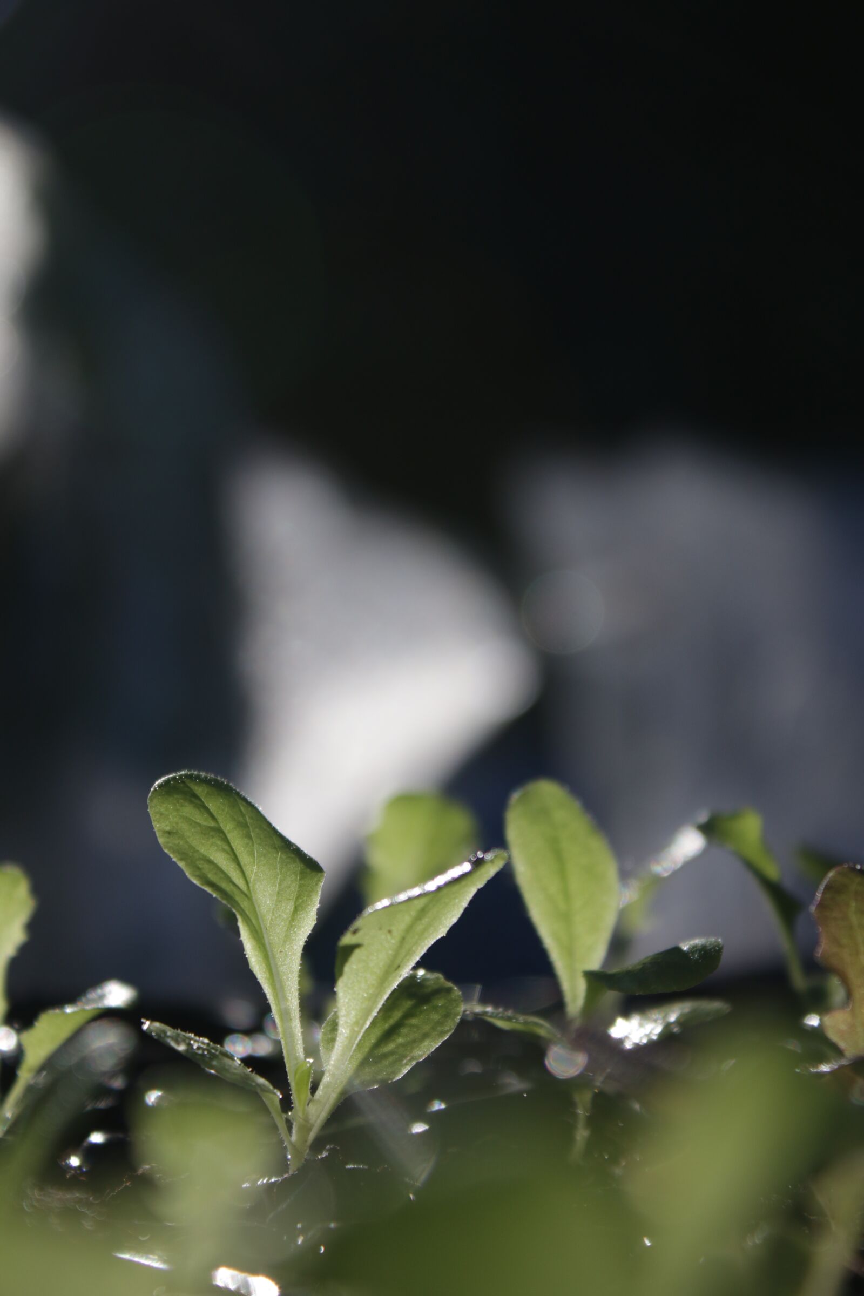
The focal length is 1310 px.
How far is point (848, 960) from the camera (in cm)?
16.8
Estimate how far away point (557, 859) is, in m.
0.191
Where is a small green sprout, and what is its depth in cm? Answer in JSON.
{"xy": [281, 932], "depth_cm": 17.3}
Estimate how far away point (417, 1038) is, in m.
0.160
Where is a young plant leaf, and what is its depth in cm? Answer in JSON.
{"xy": [245, 884], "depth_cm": 17.2}
